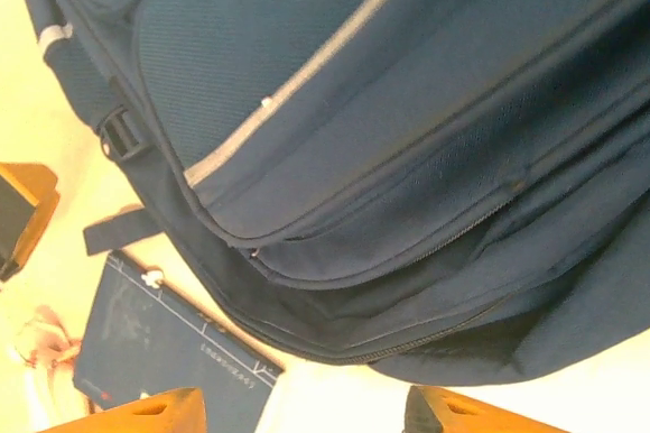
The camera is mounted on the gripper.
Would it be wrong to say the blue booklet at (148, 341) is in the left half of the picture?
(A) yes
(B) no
B
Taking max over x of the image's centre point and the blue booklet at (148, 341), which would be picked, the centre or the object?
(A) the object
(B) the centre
B
